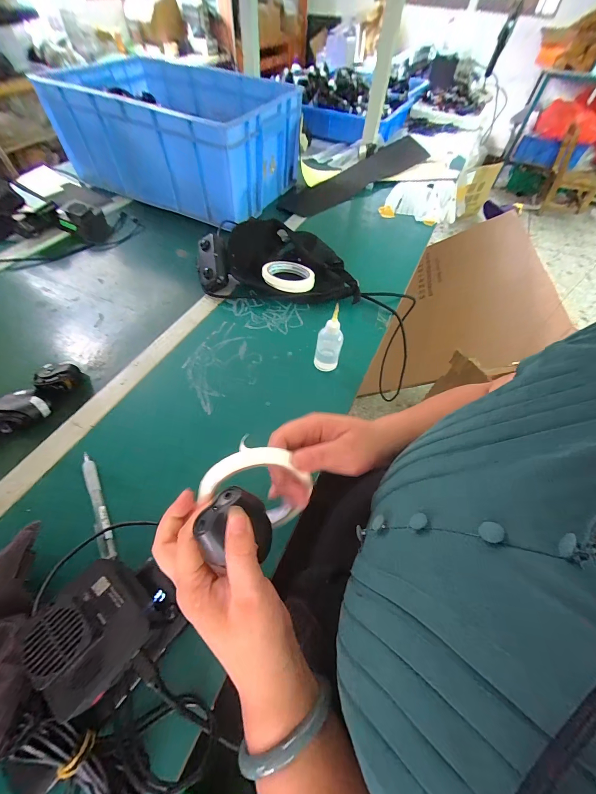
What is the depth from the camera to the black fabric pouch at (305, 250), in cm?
56.7
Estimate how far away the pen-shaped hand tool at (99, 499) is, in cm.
33.9
